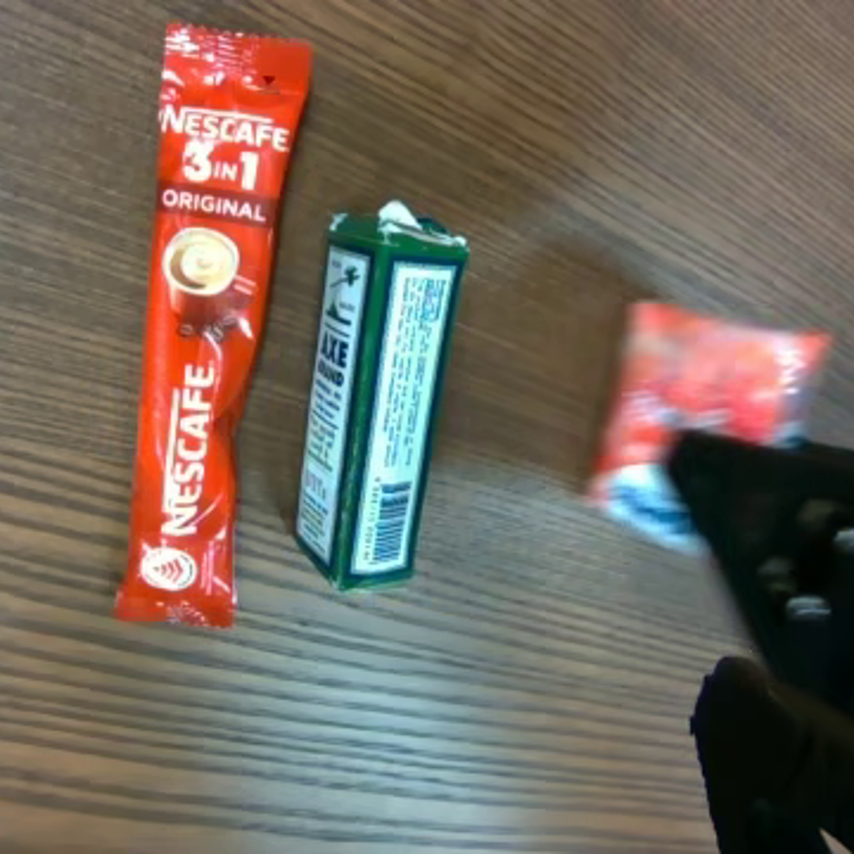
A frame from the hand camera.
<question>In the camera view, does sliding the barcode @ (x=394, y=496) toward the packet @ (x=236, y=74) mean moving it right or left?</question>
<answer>Left</answer>
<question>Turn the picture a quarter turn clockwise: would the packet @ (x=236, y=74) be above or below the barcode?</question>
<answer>Above</answer>
